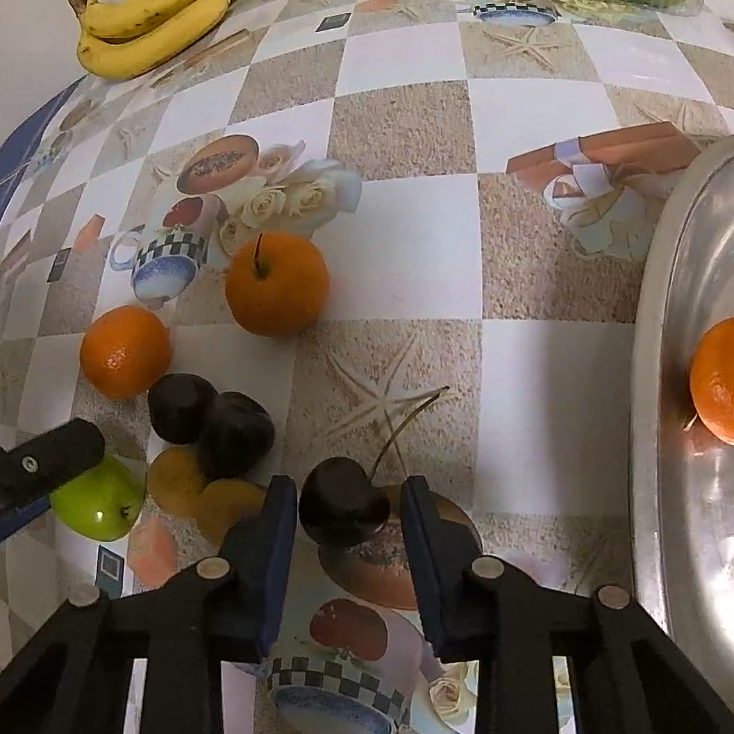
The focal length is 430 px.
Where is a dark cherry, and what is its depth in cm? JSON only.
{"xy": [342, 514], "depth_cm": 11.5}
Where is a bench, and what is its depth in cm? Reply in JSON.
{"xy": [402, 132], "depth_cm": 16.3}
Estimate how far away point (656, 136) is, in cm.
12.2
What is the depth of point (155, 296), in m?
0.190
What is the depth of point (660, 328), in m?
0.084
